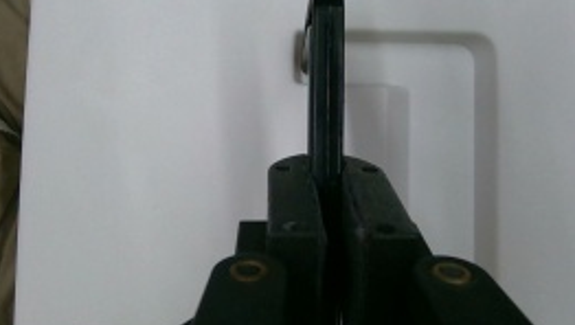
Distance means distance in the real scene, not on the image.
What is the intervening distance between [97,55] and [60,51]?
0.011m

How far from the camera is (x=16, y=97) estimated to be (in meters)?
0.454

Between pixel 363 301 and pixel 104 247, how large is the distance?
0.086 meters

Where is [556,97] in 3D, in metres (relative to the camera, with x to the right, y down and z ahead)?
(0.069, -0.017, 0.124)

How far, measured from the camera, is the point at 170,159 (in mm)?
134

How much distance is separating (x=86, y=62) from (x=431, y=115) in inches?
3.84

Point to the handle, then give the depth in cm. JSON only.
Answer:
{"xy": [325, 80], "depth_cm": 8.8}

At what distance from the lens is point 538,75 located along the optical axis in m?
0.124

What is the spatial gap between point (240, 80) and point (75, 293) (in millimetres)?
76

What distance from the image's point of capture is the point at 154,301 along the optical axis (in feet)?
0.434

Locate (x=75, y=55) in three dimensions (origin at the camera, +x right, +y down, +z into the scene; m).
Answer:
(-0.061, -0.031, 0.135)

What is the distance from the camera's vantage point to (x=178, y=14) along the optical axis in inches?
5.26

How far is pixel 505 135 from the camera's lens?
12.5 cm

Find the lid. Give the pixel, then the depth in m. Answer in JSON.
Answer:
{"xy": [161, 115], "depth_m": 0.134}

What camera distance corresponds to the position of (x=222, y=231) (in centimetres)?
13.3

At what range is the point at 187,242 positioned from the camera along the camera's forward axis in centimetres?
13.3
